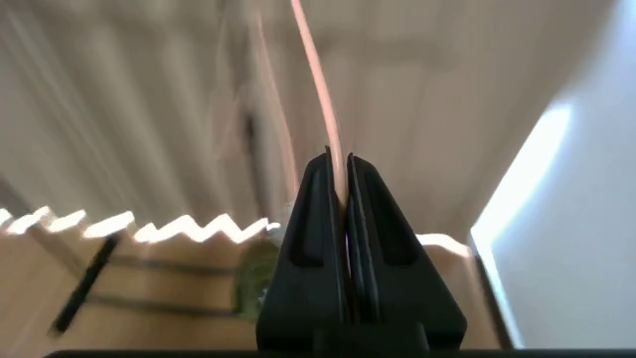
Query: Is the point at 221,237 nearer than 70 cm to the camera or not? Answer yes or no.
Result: no
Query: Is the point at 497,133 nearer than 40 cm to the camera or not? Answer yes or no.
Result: no
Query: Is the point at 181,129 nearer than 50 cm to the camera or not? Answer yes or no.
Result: no
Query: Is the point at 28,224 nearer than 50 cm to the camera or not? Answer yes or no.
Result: no
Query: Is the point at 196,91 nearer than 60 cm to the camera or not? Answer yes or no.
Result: no
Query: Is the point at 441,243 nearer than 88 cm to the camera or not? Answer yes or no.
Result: no
